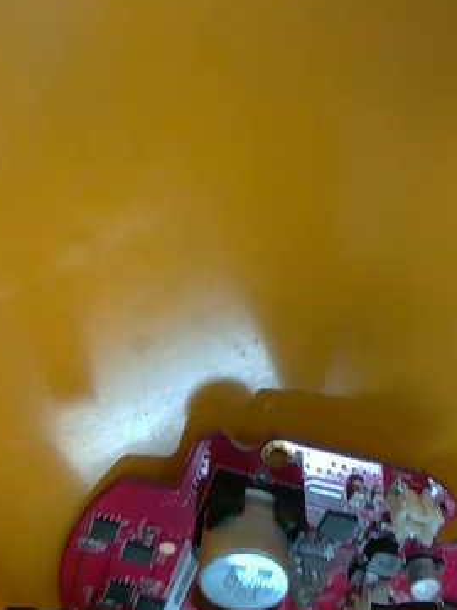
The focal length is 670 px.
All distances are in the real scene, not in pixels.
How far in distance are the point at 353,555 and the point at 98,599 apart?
54mm

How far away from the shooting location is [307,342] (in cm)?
11.5

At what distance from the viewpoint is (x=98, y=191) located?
9.7 cm

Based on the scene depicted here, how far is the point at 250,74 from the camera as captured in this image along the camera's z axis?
9.0cm

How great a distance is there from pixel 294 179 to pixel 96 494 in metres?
0.073

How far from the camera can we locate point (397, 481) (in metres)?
0.119

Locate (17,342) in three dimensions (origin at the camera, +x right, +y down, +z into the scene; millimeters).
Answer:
(-35, 6, 109)

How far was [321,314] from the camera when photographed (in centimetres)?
11.2

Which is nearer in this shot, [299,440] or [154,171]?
[154,171]

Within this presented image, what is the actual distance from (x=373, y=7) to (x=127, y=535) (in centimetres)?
10.0

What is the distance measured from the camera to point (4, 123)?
0.296 feet

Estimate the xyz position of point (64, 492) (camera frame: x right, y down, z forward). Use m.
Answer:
(-0.032, 0.037, 0.128)

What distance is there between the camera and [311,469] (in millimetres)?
119

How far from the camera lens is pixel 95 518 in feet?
0.413

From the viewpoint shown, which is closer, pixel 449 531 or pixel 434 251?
pixel 434 251

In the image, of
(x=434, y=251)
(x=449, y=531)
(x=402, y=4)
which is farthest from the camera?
(x=449, y=531)

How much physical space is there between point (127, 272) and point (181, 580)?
0.067 m

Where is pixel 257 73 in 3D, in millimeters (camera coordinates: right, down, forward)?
(4, -31, 90)

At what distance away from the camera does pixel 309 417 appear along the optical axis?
0.124 m

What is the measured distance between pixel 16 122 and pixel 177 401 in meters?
0.055

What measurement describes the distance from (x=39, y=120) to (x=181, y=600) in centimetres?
9.8

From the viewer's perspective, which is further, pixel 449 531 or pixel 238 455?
pixel 449 531

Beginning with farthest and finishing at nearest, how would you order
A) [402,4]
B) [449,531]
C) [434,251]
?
[449,531], [434,251], [402,4]
